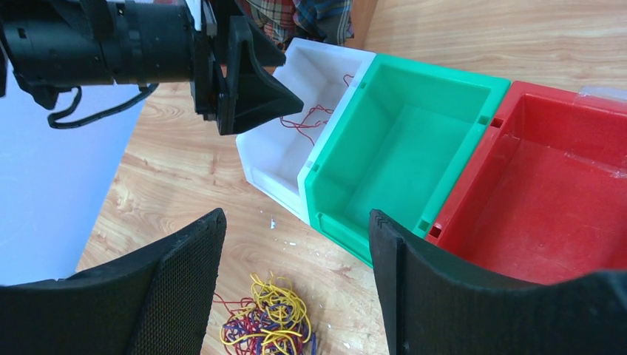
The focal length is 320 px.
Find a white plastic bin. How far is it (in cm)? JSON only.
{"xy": [279, 153], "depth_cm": 42.2}
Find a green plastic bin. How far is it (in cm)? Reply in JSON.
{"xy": [416, 117], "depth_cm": 34.2}
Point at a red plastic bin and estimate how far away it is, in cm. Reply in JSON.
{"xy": [531, 218], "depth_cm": 25.9}
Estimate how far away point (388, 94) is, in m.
0.32
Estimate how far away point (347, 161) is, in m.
0.32
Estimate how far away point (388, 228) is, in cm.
11.4
